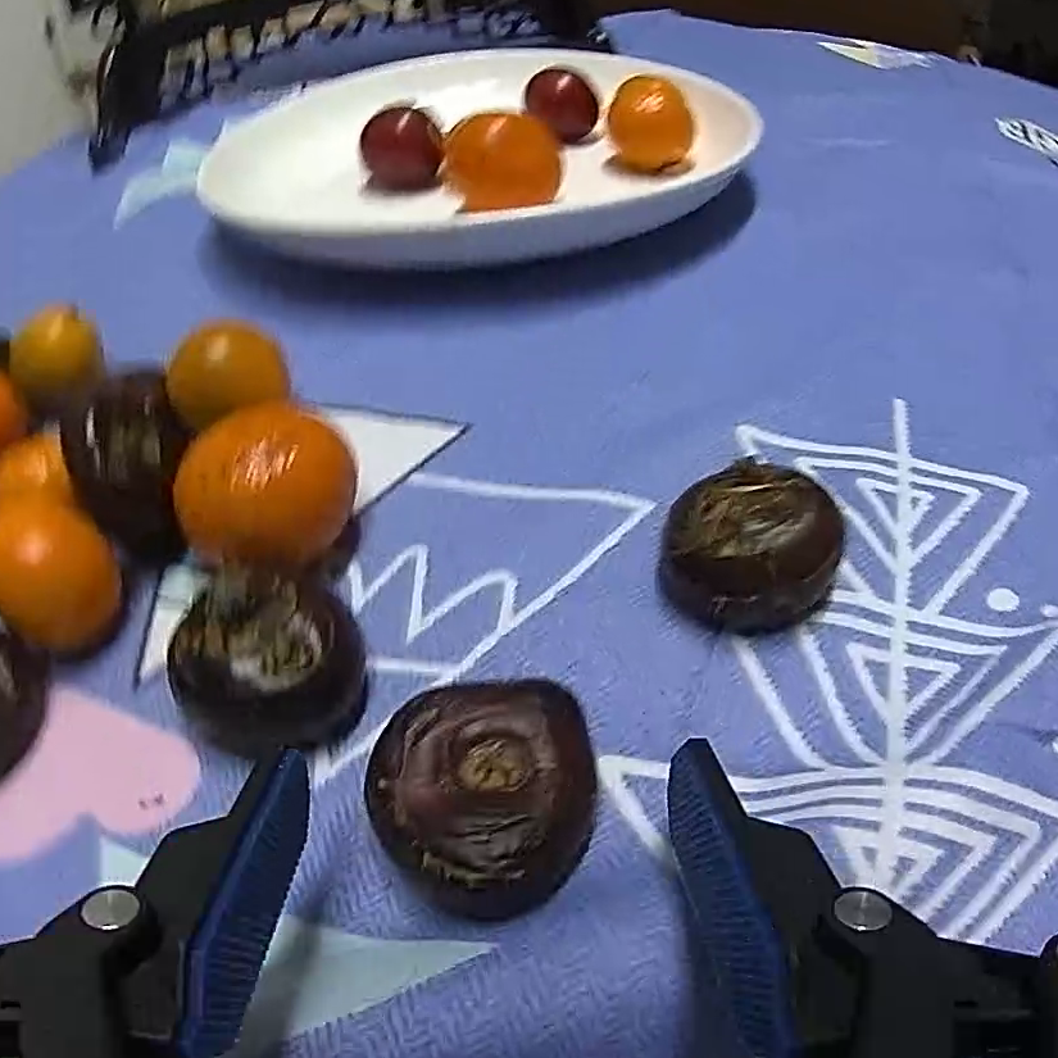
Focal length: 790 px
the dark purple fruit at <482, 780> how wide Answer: 4.0cm.
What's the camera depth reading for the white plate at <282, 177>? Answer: 35.3cm.
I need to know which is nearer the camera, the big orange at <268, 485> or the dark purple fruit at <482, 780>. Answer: The dark purple fruit.
